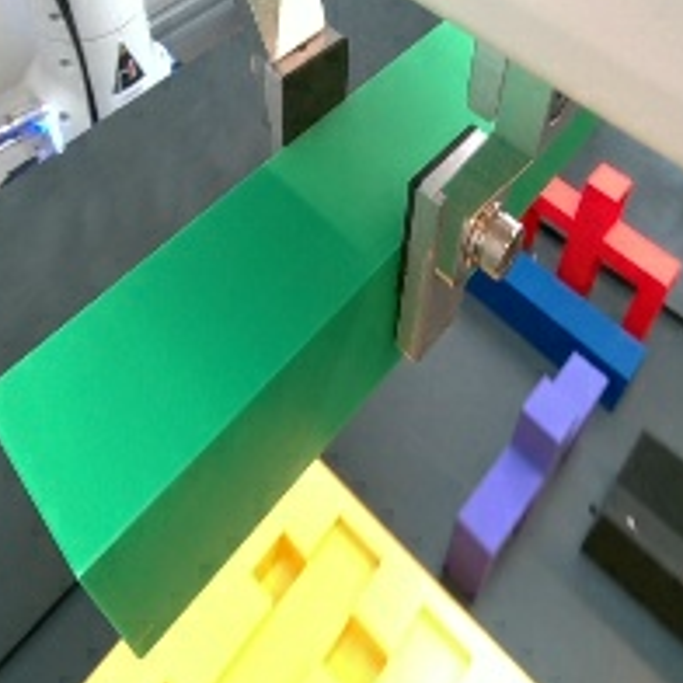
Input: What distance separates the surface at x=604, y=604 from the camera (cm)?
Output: Roughly 40.7 cm from the viewpoint.
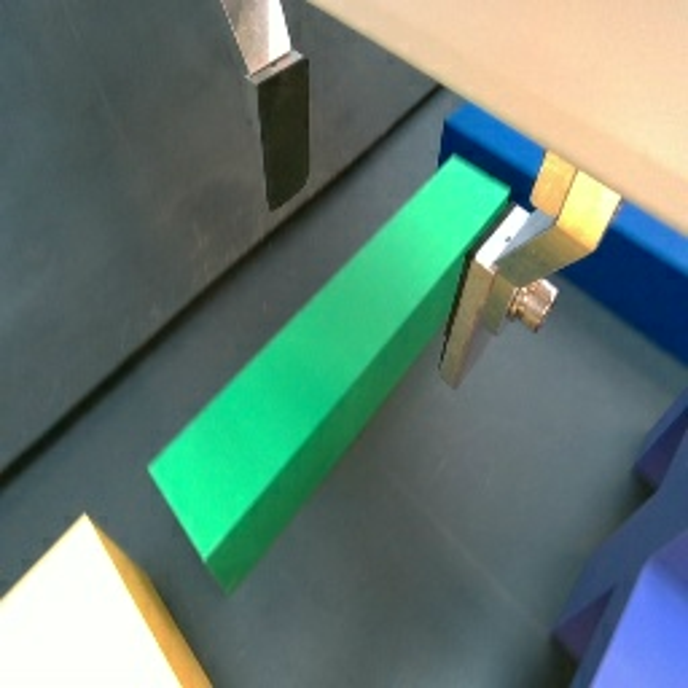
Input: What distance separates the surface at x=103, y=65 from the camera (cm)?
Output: Roughly 20.6 cm from the viewpoint.
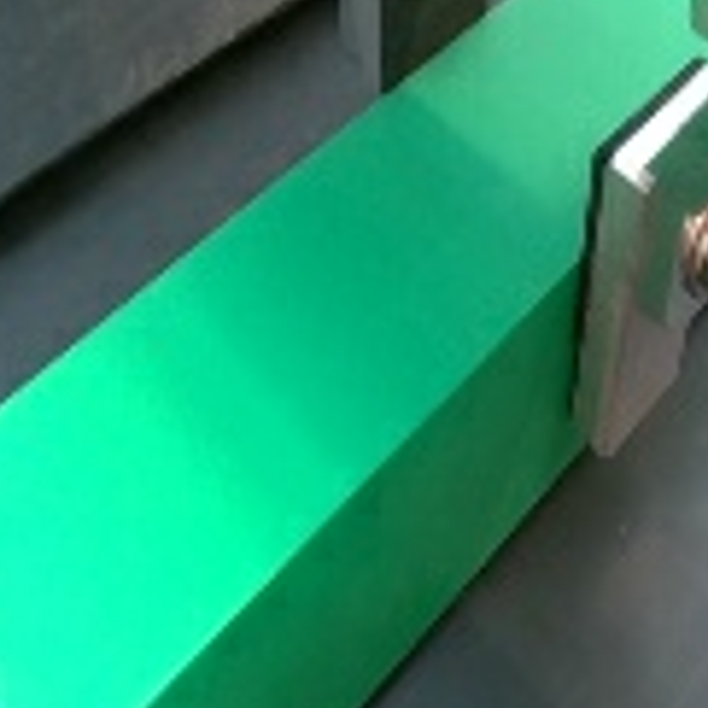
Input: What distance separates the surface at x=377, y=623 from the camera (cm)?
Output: Roughly 13.5 cm from the viewpoint.
